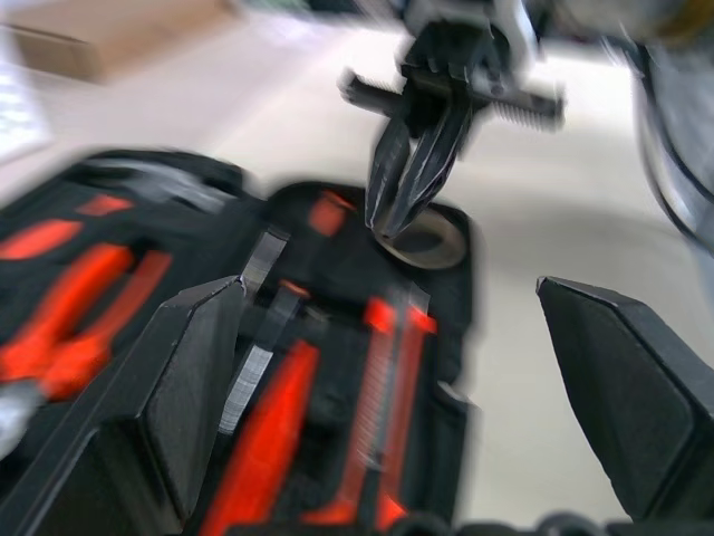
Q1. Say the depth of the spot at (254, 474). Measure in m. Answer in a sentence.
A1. The spot at (254, 474) lies at roughly 0.168 m from the camera.

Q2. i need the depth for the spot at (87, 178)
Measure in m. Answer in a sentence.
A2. Looking through the camera, the spot at (87, 178) is about 0.297 m away.

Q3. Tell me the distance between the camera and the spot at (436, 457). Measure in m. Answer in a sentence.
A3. Seen from the camera, the spot at (436, 457) lies at a depth of 0.173 m.

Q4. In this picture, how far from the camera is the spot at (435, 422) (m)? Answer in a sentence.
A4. Looking through the camera, the spot at (435, 422) is about 0.184 m away.

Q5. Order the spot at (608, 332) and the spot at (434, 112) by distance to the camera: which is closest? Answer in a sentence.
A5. Between the spot at (608, 332) and the spot at (434, 112), the one closer to the camera is the spot at (608, 332).

